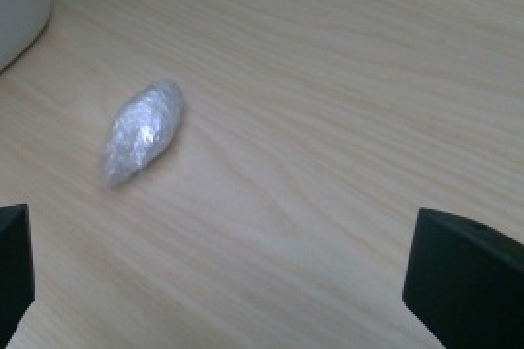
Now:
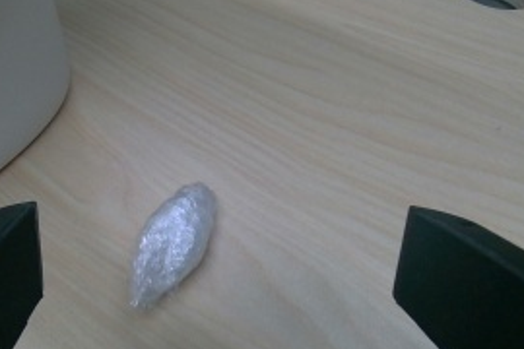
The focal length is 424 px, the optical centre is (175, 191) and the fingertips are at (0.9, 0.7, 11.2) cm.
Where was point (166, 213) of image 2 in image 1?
[137, 102]
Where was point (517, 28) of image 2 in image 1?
out of view
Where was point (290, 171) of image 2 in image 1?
[251, 76]
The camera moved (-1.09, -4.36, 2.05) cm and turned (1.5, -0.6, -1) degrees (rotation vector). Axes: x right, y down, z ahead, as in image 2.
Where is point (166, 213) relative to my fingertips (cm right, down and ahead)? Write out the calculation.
Same point in image 1: (137, 102)
Lens distortion: small
With the camera's turn undone = (137, 102) rotated by (-1.5, 0.6, 1) degrees = (143, 113)
Parallax in y = 113 - 213 = -100 px
Pixels from centre = 113 - 191 = -78 px
Depth = (focal length * move down - pixels from centre * move ahead) / parallax = (424 * (-4.36) - (-78) * 2.05) / (-100) = (-1848.64 - (-159.9)) / (-100) = -1688.74 / (-100) = 16.9 cm
Right of the camera = (x - centre x) * depth / focal length = (166 - 175) * 16.9 / 424 = -0.4 cm
Down from the camera = (y - centre y) * depth / focal length = (213 - 191) * 16.9 / 424 = 0.9 cm
From the fingertips = (right, down, depth) - fingertips = (-0.4, 0.9, 16.9) - (0.9, 0.7, 11.2) = (-1.3, 0.2, 5.7) cm
If I closed now, would that point be between the fingertips? no
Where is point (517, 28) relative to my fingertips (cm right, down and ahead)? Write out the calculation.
Same point in image 1: out of view, so can't triangulate
Depth by eye ≈ 24.8 cm
Right of the camera ≈ 20.2 cm
Down from the camera ≈ -9.7 cm
From the fingertips = (right, down, depth) - fingertips = (20.2, -9.7, 24.8) - (0.9, 0.7, 11.2) = (19.3, -10.4, 13.6) cm
If I closed now, would that point be between the fingertips? no
